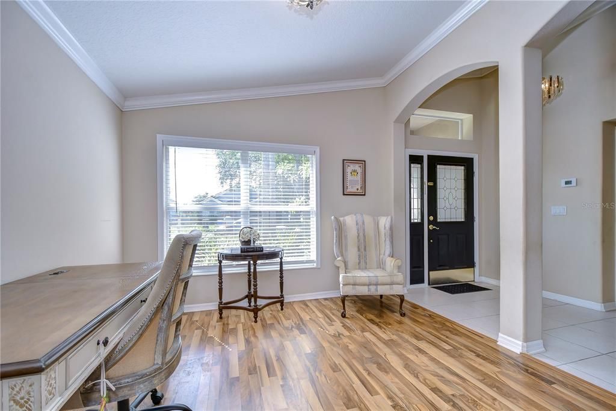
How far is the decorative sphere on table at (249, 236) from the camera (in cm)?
324.6
